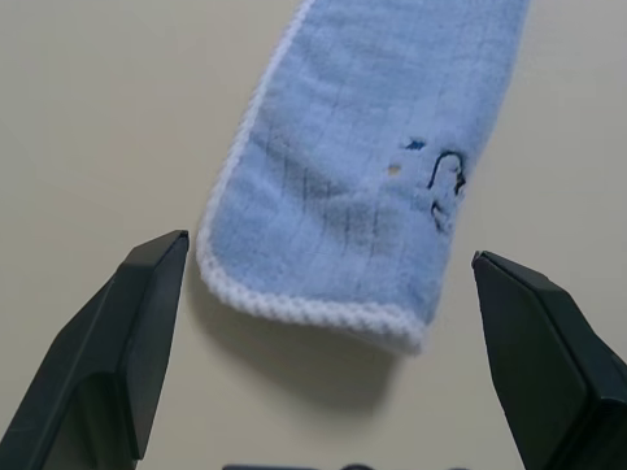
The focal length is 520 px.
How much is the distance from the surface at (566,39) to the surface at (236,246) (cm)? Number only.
21.5

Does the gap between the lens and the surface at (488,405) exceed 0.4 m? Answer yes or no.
no

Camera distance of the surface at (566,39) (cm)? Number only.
28.6

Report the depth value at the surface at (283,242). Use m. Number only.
0.219

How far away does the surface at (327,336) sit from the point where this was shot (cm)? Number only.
21.7

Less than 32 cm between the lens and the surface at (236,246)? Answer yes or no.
yes

